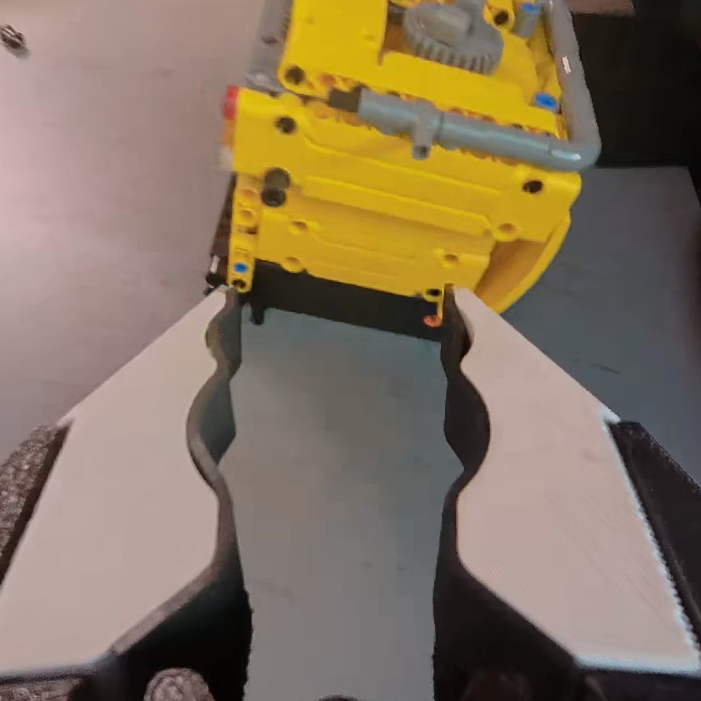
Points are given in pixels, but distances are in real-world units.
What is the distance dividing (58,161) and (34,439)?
19.8 cm

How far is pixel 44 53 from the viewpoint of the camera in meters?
0.285

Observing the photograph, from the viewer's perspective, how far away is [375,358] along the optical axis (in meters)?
0.234

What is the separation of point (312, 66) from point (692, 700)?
141 millimetres

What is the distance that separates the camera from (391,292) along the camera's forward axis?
0.648ft

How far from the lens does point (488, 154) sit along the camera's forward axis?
0.504 ft

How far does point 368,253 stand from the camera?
0.604 feet

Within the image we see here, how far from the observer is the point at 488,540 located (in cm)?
7.5

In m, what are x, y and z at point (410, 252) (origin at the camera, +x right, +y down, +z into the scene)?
(0.018, -0.029, 0.183)

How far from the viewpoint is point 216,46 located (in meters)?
0.320

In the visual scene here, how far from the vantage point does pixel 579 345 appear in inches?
10.32

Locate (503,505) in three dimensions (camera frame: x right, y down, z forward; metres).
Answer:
(0.020, 0.020, 0.080)

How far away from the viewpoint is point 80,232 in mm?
234

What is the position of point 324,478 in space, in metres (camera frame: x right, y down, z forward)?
(-0.009, 0.042, 0.202)
